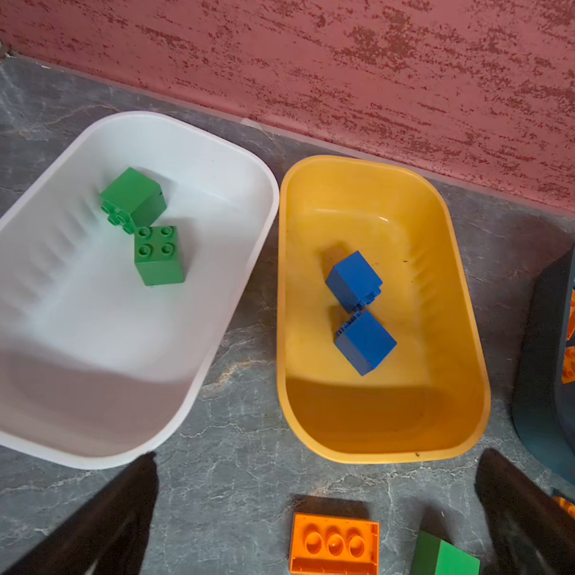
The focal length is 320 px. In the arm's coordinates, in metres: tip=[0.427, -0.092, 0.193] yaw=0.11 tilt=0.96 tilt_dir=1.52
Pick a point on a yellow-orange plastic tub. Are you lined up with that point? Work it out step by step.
Yellow-orange plastic tub: at (412, 412)
Where the gripper would land if it went straight down: (263, 468)
Error right in the picture ≈ 0.129 m
Error up in the picture ≈ 0.040 m
Picture right, in the arm's axes = (cos(yaw), sin(yaw)) = (cos(0.11), sin(0.11)) = (0.994, 0.110)
Picture up, in the arm's axes = (-sin(yaw), cos(yaw)) = (-0.110, 0.994)
Move = error right × picture right + error up × picture up = 0.129 × (0.994, 0.110) + 0.040 × (-0.110, 0.994) = (0.124, 0.054) m
New position = tip + move = (0.427, -0.092) + (0.124, 0.054) = (0.551, -0.038) m
Length of the move = √(0.124² + 0.054²) = 0.135 m
Lined up (within 0.02 m)? 0.135 ≥ 0.02, so no
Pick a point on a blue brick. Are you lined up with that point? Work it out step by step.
Blue brick: at (354, 282)
Where the gripper would land if it went straight down: (263, 468)
Error right in the picture ≈ 0.069 m
Error up in the picture ≈ 0.138 m
Picture right, in the arm's axes = (cos(yaw), sin(yaw)) = (cos(0.11), sin(0.11)) = (0.994, 0.110)
Picture up, in the arm's axes = (-sin(yaw), cos(yaw)) = (-0.110, 0.994)
Move = error right × picture right + error up × picture up = 0.069 × (0.994, 0.110) + 0.138 × (-0.110, 0.994) = (0.053, 0.145) m
New position = tip + move = (0.427, -0.092) + (0.053, 0.145) = (0.480, 0.053) m
Length of the move = √(0.053² + 0.145²) = 0.154 m
Lined up (within 0.02 m)? 0.154 ≥ 0.02, so no
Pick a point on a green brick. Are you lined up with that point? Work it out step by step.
Green brick: at (159, 264)
Where the gripper would land if it went straight down: (263, 468)
Error right in the picture ≈ -0.095 m
Error up in the picture ≈ 0.135 m
Picture right, in the arm's axes = (cos(yaw), sin(yaw)) = (cos(0.11), sin(0.11)) = (0.994, 0.110)
Picture up, in the arm's axes = (-sin(yaw), cos(yaw)) = (-0.110, 0.994)
Move = error right × picture right + error up × picture up = -0.095 × (0.994, 0.110) + 0.135 × (-0.110, 0.994) = (-0.109, 0.124) m
New position = tip + move = (0.427, -0.092) + (-0.109, 0.124) = (0.318, 0.032) m
Length of the move = √((-0.109)² + 0.124²) = 0.165 m
Lined up (within 0.02 m)? 0.165 ≥ 0.02, so no
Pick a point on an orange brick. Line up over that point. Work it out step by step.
Orange brick: at (335, 544)
Where the gripper would land if it went straight down: (263, 468)
Error right in the picture ≈ 0.054 m
Error up in the picture ≈ -0.046 m
Picture right, in the arm's axes = (cos(yaw), sin(yaw)) = (cos(0.11), sin(0.11)) = (0.994, 0.110)
Picture up, in the arm's axes = (-sin(yaw), cos(yaw)) = (-0.110, 0.994)
Move = error right × picture right + error up × picture up = 0.054 × (0.994, 0.110) + (-0.046) × (-0.110, 0.994) = (0.059, -0.040) m
New position = tip + move = (0.427, -0.092) + (0.059, -0.040) = (0.486, -0.132) m
Length of the move = √(0.059² + (-0.040)²) = 0.071 m
Lined up already (within 0.02 m)? 0.071 ≥ 0.02, so no
